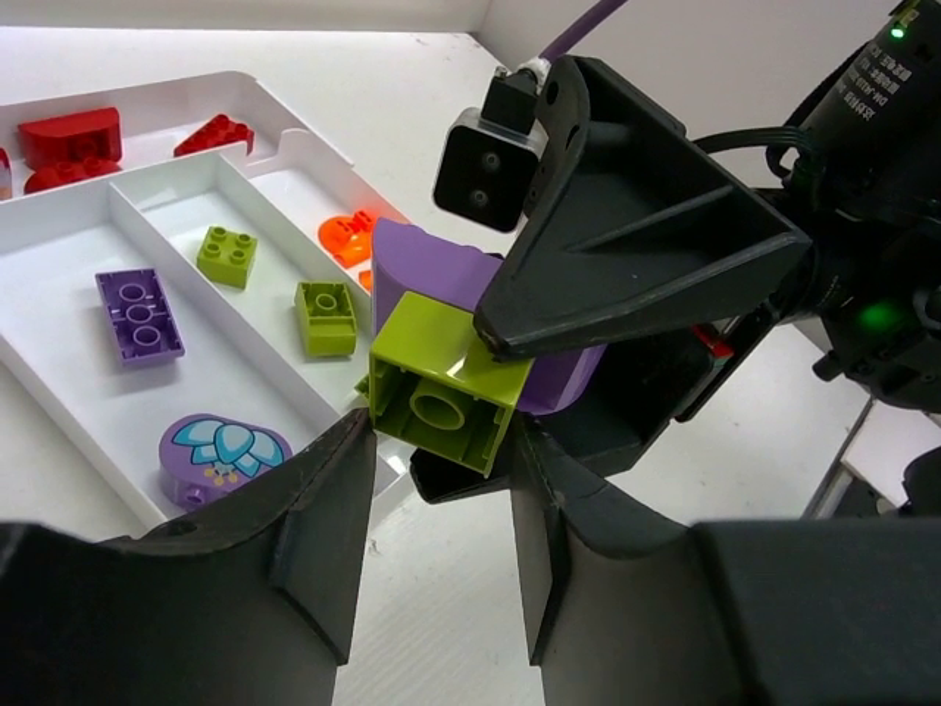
Question: Printed on a clear overhead transparency and flipped over, which side of the lime green brick @ 443,397 would the purple brick @ 141,322 show up on, left or right?
Answer: right

Question: Would the purple brick @ 141,322 have to move rightward in the picture to reach its centre?
Answer: yes

Question: Suppose scene points in front of the lens get negative z values. Which object's z is the maximum of the two, the purple brick @ 141,322 or the lime green brick @ 443,397?
Answer: the lime green brick

Question: Which would a tape measure from the camera show a smaller reading for, the purple brick @ 141,322 or the lime green brick @ 443,397?
Answer: the lime green brick

